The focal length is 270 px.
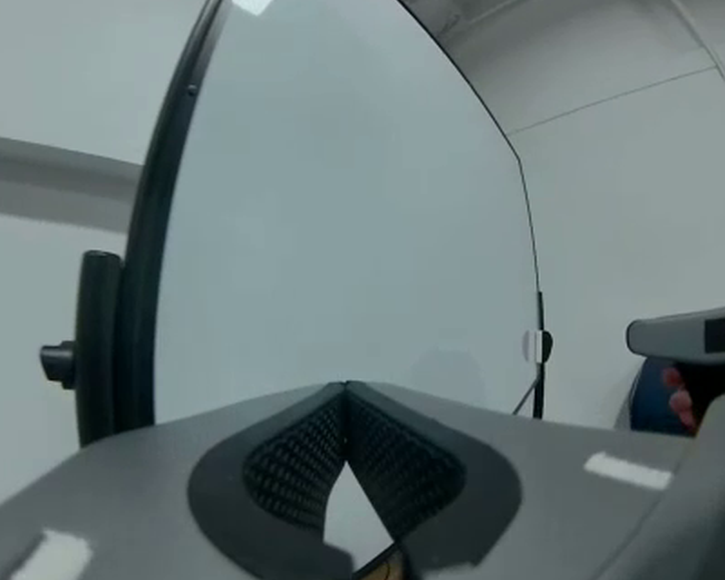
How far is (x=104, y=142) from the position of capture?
1.448ft

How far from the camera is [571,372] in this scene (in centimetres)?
125.8

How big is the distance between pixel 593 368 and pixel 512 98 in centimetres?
167.2

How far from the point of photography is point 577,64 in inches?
42.08

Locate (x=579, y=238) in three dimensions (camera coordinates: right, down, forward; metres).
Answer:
(1.151, -0.241, 1.228)

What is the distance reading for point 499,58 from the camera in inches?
55.35

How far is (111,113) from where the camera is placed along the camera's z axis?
442mm

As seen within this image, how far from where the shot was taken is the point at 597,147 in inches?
43.28

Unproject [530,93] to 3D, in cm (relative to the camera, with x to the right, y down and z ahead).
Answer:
(108.1, -119.9, 130.9)

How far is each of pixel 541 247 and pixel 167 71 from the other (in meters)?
1.82

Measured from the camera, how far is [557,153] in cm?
125.9

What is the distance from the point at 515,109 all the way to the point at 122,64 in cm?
198.5

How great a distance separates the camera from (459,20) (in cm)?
137.1

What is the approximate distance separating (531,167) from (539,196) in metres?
0.19

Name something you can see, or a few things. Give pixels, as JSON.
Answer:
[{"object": "small black knob", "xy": [64, 357]}, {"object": "whiteboard", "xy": [334, 211]}]
